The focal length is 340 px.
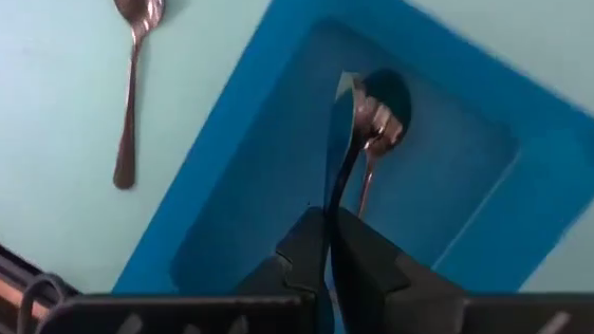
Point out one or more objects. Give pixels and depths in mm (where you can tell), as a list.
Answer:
- dark spoon [345, 138]
- blue bin [273, 169]: 248 mm

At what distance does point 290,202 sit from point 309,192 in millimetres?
16

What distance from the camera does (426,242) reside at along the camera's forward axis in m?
0.25

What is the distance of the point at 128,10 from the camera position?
22.9 cm

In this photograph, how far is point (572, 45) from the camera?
214mm

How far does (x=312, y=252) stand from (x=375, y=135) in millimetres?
172

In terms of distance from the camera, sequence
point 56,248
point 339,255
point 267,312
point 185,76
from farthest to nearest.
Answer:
point 56,248 > point 185,76 > point 339,255 > point 267,312

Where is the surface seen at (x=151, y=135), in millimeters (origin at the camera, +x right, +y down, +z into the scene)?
(-108, -23, 254)

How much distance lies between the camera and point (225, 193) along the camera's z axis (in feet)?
0.84

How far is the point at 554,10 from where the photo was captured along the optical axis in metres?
0.21

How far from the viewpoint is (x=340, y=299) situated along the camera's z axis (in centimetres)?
8.8

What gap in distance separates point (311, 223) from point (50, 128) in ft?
0.86

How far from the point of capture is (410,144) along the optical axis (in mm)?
235

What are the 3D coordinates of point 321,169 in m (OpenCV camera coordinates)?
(0.018, 0.002, 0.245)

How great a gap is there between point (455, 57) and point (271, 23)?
99 millimetres

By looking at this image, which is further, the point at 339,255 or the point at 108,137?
the point at 108,137

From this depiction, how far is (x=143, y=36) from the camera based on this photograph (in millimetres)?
240
